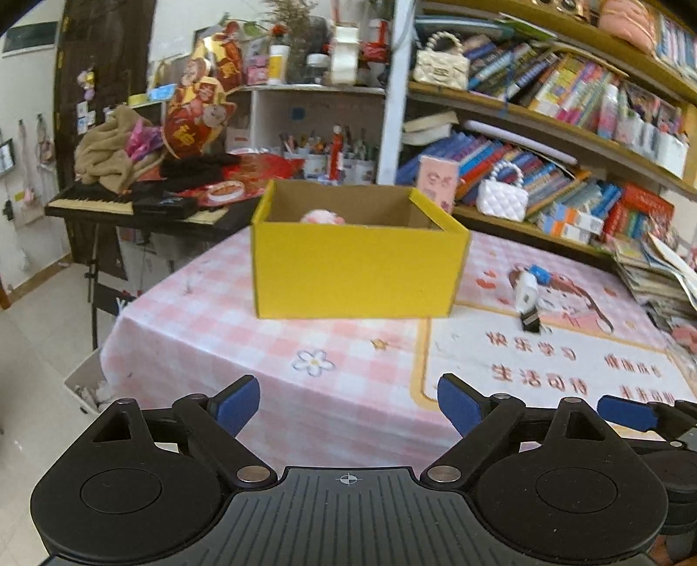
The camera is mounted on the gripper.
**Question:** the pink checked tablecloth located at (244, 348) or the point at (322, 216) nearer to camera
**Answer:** the pink checked tablecloth located at (244, 348)

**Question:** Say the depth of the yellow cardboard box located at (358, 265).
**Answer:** 343 mm

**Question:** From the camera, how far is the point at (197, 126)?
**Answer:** 741 mm

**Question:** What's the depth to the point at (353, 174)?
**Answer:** 902 mm

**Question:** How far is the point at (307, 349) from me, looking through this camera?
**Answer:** 330 mm

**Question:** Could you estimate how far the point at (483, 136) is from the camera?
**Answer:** 700 mm

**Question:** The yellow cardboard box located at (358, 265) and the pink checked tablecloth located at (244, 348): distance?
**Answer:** 148 mm

